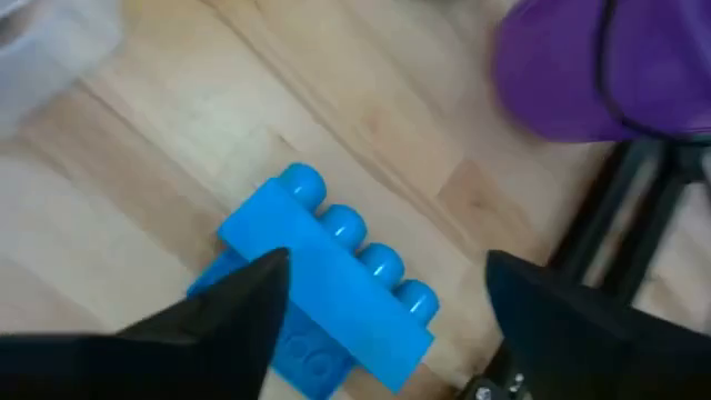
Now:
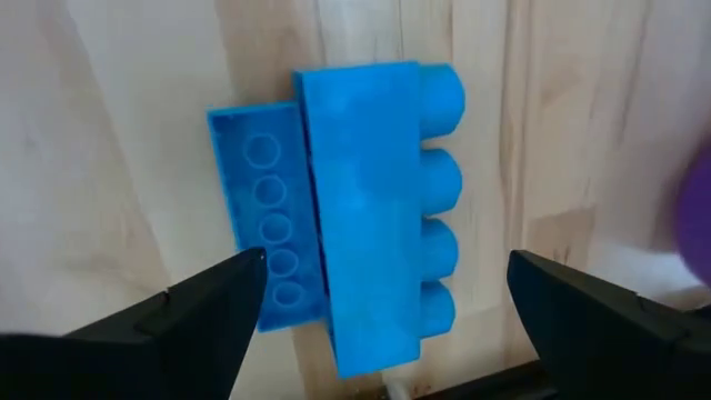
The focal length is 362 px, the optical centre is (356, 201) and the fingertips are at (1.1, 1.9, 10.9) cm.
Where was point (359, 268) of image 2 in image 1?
[339, 311]
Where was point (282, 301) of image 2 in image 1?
[319, 374]
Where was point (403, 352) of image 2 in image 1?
[420, 343]
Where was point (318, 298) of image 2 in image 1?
[341, 356]
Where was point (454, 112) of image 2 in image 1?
[318, 184]
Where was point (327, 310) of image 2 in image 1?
[352, 359]
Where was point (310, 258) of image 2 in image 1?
[315, 333]
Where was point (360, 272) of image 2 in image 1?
[342, 313]
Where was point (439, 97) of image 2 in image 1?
[302, 184]
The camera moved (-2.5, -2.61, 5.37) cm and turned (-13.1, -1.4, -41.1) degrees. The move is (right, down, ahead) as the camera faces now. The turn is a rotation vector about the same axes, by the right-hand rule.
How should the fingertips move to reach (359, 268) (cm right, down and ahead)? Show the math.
In image 1: (339, 311)
Lens distortion: small
With the camera's turn undone = (339, 311) rotated by (13.1, 1.4, 41.1) degrees = (310, 198)
Disparity in y = 198 − 268 = -70 px
Pixels from centre = 198 − 201 = -3 px
Depth = (focal length × move down − pixels from centre × move ahead) ÷ disparity = (362 × (-2.61) − (-3) × 5.37) ÷ (-70) = (-944.82 − (-16.11)) ÷ (-70) = -928.71 ÷ (-70) = 13.3 cm
Right of the camera = (x − centre x) × depth ÷ focal length = (359 − 356) × 13.3 ÷ 362 = 0.1 cm
Down from the camera = (y − centre y) × depth ÷ focal length = (268 − 201) × 13.3 ÷ 362 = 2.5 cm
From the fingertips = (right, down, depth) − fingertips = (0.1, 2.5, 13.3) − (1.1, 1.9, 10.9) = (-1.0, 0.6, 2.4) cm
Would closing now pinch that exact spot? no
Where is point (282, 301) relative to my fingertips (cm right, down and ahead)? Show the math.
In image 1: (319, 374)
Lens distortion: small
With the camera's turn undone = (319, 374) rotated by (13.1, 1.4, 41.1) degrees = (259, 229)
Disparity in y = 229 − 301 = -72 px
Pixels from centre = 229 − 201 = 28 px
Depth = (focal length × move down − pixels from centre × move ahead) ÷ disparity = (362 × (-2.61) − 28 × 5.37) ÷ (-72) = (-944.82 − 150.36) ÷ (-72) = -1095.18 ÷ (-72) = 15.2 cm
Right of the camera = (x − centre x) × depth ÷ focal length = (282 − 356) × 15.2 ÷ 362 = -3.1 cm
Down from the camera = (y − centre y) × depth ÷ focal length = (301 − 201) × 15.2 ÷ 362 = 4.2 cm
From the fingertips = (right, down, depth) − fingertips = (-3.1, 4.2, 15.2) − (1.1, 1.9, 10.9) = (-4.2, 2.3, 4.3) cm
Would closing now pinch that exact spot? no
